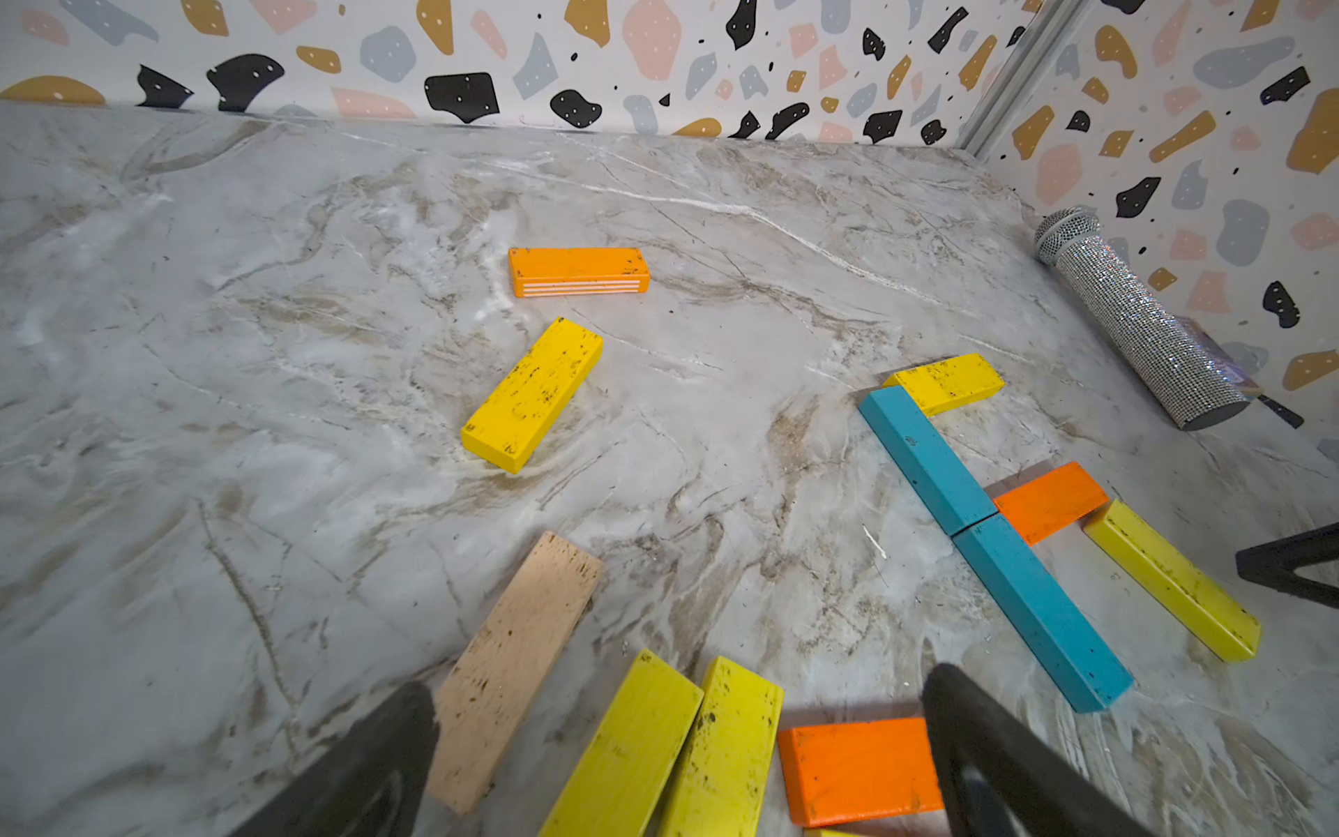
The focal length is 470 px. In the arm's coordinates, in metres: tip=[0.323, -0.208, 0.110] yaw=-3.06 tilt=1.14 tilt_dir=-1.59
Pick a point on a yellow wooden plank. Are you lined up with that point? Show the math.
Yellow wooden plank: at (607, 800)
Going straight down, the gripper lands at: (604, 752)
Offset right in the image ≈ 0.001 m
Offset up in the image ≈ -0.012 m
Image right, in the arm's axes = (cos(yaw), sin(yaw)) = (cos(-3.06), sin(-3.06)) = (-0.997, -0.082)
Image up, in the arm's axes = (-sin(yaw), cos(yaw)) = (0.082, -0.997)
Move = offset right × image right + offset up × image up = 0.001 × (-0.997, -0.082) + (-0.012) × (0.082, -0.997) = (-0.002, 0.012) m
New position = tip + move = (0.323, -0.208) + (-0.002, 0.012) = (0.321, -0.196) m
Distance to move = √((-0.002)² + 0.012²) = 0.012 m
Lined up (within 0.02 m)? 0.012 < 0.02, so yes
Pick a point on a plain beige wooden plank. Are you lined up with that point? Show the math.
Plain beige wooden plank: at (495, 681)
Going straight down, the gripper lands at: (604, 752)
Offset right in the image ≈ -0.041 m
Offset up in the image ≈ 0.019 m
Image right, in the arm's axes = (cos(yaw), sin(yaw)) = (cos(-3.06), sin(-3.06)) = (-0.997, -0.082)
Image up, in the arm's axes = (-sin(yaw), cos(yaw)) = (0.082, -0.997)
Move = offset right × image right + offset up × image up = -0.041 × (-0.997, -0.082) + 0.019 × (0.082, -0.997) = (0.042, -0.016) m
New position = tip + move = (0.323, -0.208) + (0.042, -0.016) = (0.365, -0.224) m
Distance to move = √(0.042² + (-0.016)²) = 0.045 m
Lined up (within 0.02 m)? 0.045 ≥ 0.02, so no
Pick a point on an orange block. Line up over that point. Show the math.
Orange block: at (1062, 495)
Going straight down, the gripper lands at: (604, 752)
Offset right in the image ≈ 0.265 m
Offset up in the image ≈ 0.128 m
Image right, in the arm's axes = (cos(yaw), sin(yaw)) = (cos(-3.06), sin(-3.06)) = (-0.997, -0.082)
Image up, in the arm's axes = (-sin(yaw), cos(yaw)) = (0.082, -0.997)
Move = offset right × image right + offset up × image up = 0.265 × (-0.997, -0.082) + 0.128 × (0.082, -0.997) = (-0.254, -0.149) m
New position = tip + move = (0.323, -0.208) + (-0.254, -0.149) = (0.069, -0.357) m
Distance to move = √((-0.254)² + (-0.149)²) = 0.294 m
Lined up before moving (within 0.02 m)? 0.294 ≥ 0.02, so no
